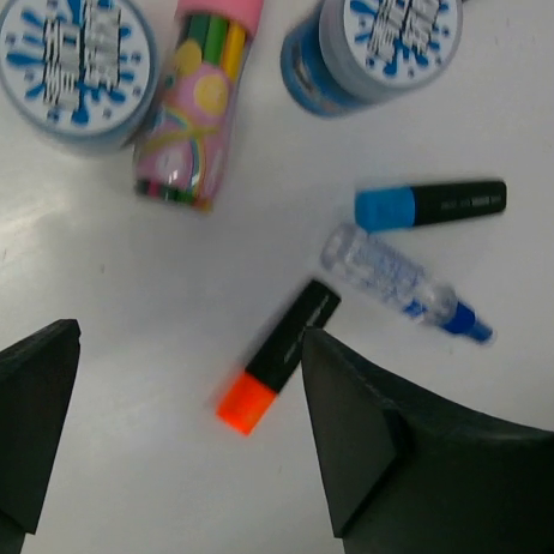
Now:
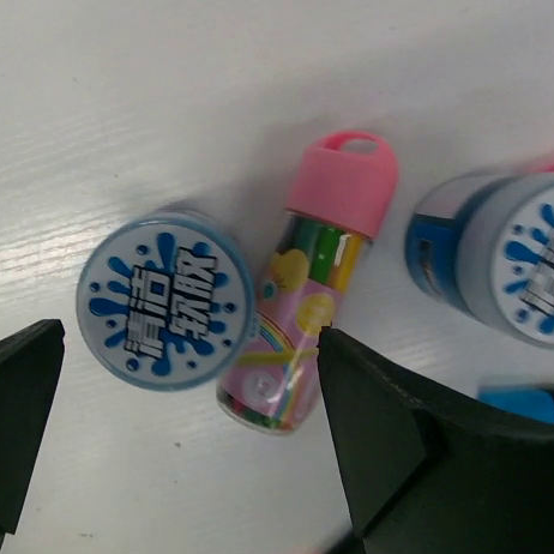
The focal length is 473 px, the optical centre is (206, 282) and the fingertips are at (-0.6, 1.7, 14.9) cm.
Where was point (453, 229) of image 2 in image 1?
[314, 18]
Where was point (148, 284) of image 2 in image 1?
[61, 39]
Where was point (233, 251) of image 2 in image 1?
[133, 7]
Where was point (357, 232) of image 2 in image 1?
[240, 22]
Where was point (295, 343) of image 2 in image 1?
[198, 123]
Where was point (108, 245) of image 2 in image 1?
out of view
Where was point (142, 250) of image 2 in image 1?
[52, 3]
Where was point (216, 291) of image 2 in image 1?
[122, 44]
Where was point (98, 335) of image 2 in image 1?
[18, 89]
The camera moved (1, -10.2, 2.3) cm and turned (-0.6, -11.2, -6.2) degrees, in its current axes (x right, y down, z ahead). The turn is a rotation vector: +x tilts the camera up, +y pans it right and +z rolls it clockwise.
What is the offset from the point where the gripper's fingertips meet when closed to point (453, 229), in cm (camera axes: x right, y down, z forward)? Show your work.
In image 1: (314, 18)
Lens distortion: small
Without the rotation = (314, 18) rotated by (0.6, 11.2, 6.2) degrees = (450, 11)
Disparity in y = 11 − 229 = -218 px
Pixels from centre = 11 − 282 = -271 px
Depth = (focal length × move down − pixels from centre × move ahead) ÷ disparity = (473 × (-10.2) − (-271) × 2.3) ÷ (-218) = (-4824.6 − (-623.3)) ÷ (-218) = -4201.3 ÷ (-218) = 19.3 cm
Right of the camera = (x − centre x) × depth ÷ focal length = (453 − 206) × 19.3 ÷ 473 = 10.1 cm
Down from the camera = (y − centre y) × depth ÷ focal length = (229 − 282) × 19.3 ÷ 473 = -2.2 cm
Offset = (right, down, depth) − fingertips = (10.1, -2.2, 19.3) − (-0.6, 1.7, 14.9) = (10.7, -3.9, 4.4) cm
Between the fingers? no
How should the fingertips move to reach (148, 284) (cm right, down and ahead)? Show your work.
In image 1: (61, 39)
Lens distortion: small
Without the rotation = (61, 39) rotated by (0.6, 11.2, 6.2) degrees = (183, 32)
Disparity in y = 32 − 284 = -252 px
Pixels from centre = 32 − 282 = -250 px
Depth = (focal length × move down − pixels from centre × move ahead) ÷ disparity = (473 × (-10.2) − (-250) × 2.3) ÷ (-252) = (-4824.6 − (-575)) ÷ (-252) = -4249.6 ÷ (-252) = 16.9 cm
Right of the camera = (x − centre x) × depth ÷ focal length = (148 − 206) × 16.9 ÷ 473 = -2.1 cm
Down from the camera = (y − centre y) × depth ÷ focal length = (284 − 282) × 16.9 ÷ 473 = 0.1 cm
Offset = (right, down, depth) − fingertips = (-2.1, 0.1, 16.9) − (-0.6, 1.7, 14.9) = (-1.5, -1.6, 2.0) cm
Between the fingers? no
